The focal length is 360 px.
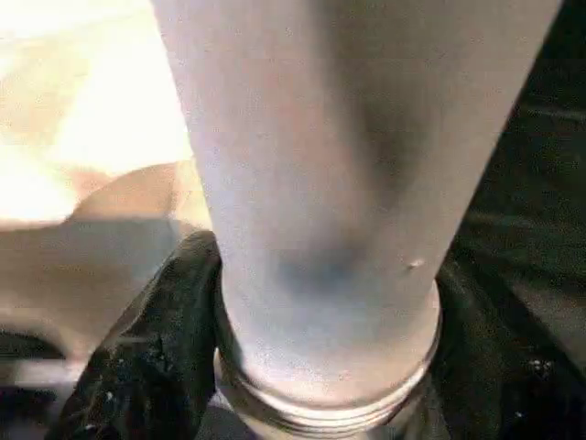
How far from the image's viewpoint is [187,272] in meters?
0.08

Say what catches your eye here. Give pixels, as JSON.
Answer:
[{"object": "long white tapered tube leg", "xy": [339, 182]}]

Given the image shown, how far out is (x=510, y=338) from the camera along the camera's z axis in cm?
6.7

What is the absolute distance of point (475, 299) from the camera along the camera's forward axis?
0.07 meters

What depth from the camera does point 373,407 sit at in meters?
0.08
